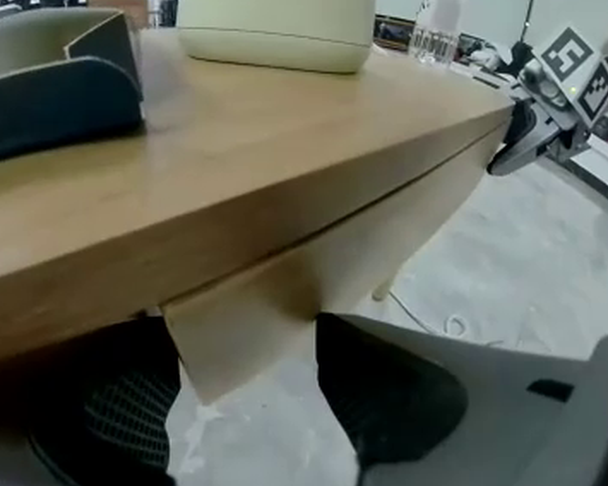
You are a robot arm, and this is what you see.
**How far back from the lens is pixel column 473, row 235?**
approx. 85.9 cm

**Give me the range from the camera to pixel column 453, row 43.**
approx. 27.5 cm

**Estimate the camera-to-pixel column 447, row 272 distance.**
approx. 70.9 cm

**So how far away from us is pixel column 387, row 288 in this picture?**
approx. 58.4 cm

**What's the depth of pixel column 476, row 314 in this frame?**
approx. 62.8 cm

